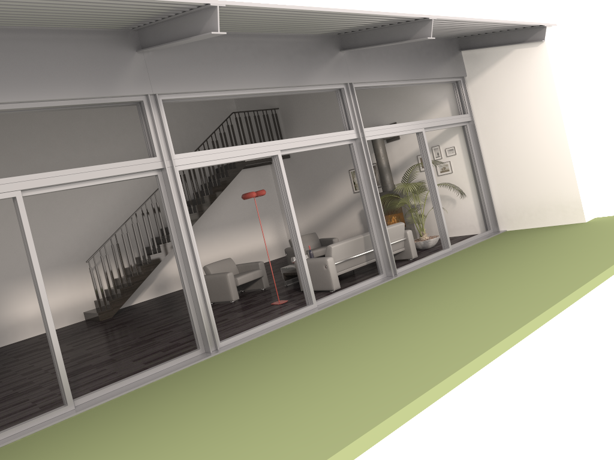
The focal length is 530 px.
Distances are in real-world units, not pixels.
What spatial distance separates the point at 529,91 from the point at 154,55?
6.54 metres

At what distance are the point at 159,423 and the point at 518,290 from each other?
12.7ft

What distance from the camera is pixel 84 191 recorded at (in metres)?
12.1

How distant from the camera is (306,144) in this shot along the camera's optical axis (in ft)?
24.6

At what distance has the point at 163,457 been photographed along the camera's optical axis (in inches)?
143

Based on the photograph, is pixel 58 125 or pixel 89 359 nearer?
pixel 89 359

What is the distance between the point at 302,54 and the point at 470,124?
4.21 metres

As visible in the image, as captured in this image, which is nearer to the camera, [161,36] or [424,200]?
[161,36]

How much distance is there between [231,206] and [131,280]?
149 inches

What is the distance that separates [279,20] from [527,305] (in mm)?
4067

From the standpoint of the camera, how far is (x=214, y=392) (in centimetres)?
476

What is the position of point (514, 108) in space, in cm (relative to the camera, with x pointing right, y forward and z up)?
(376, 963, 183)

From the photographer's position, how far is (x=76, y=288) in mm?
11701

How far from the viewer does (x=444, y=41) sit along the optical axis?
9886mm

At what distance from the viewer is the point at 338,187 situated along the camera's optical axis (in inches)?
531

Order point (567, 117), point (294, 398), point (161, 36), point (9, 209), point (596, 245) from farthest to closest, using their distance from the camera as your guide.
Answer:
1. point (9, 209)
2. point (567, 117)
3. point (596, 245)
4. point (161, 36)
5. point (294, 398)

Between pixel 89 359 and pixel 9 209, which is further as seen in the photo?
pixel 9 209

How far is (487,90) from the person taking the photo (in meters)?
9.96

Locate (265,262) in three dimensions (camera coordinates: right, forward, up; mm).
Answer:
(-1170, 14912, -1477)

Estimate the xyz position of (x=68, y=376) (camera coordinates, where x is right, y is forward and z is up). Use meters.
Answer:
(-3.03, 6.73, -2.12)

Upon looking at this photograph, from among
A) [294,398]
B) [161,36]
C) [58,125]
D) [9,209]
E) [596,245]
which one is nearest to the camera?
[294,398]

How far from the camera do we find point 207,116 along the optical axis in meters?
15.5

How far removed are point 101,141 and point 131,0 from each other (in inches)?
388
